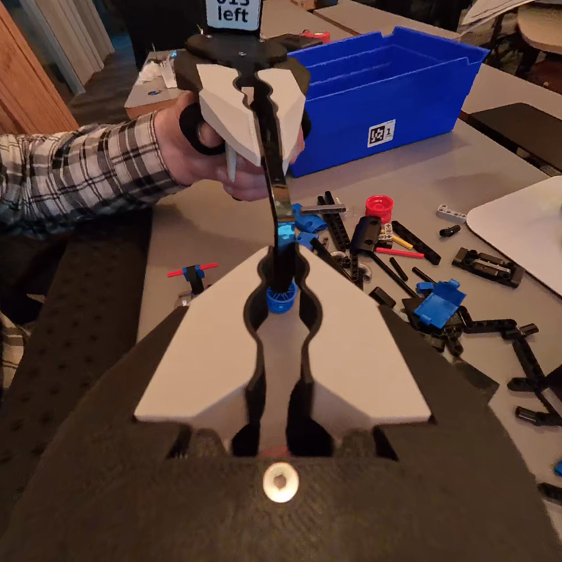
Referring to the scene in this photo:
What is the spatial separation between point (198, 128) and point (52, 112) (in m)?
0.595

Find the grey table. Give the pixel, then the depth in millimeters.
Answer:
(428, 171), 396 millimeters

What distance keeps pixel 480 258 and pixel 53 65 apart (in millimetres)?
4894

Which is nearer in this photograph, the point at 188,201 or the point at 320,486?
the point at 320,486

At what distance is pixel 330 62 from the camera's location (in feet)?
1.655

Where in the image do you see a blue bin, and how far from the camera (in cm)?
(390, 98), 37.8 cm

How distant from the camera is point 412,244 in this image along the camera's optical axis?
1.018ft

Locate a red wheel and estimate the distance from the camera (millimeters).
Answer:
(379, 208), 342 millimeters

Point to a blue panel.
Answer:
(438,306)

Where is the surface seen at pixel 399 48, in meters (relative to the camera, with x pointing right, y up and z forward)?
(0.206, 0.400, 0.505)

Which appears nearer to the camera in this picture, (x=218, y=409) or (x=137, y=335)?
(x=218, y=409)

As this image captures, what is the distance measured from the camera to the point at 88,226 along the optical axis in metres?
0.378

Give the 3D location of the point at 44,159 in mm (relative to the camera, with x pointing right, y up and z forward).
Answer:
(-253, 130, 322)

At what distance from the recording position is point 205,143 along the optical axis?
214 millimetres

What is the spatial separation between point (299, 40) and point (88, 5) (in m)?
5.854

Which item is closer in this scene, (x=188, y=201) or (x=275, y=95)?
(x=275, y=95)

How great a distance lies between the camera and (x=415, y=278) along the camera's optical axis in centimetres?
28.9

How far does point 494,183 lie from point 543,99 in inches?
10.67

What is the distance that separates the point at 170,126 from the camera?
0.904 feet

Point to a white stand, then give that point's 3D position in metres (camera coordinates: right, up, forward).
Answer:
(543, 228), at (0.270, 0.053, 0.300)

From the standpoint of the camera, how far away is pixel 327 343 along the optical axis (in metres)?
0.081

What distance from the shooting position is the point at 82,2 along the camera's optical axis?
4192mm

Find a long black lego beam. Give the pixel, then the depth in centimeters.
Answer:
(277,167), 14.3 centimeters
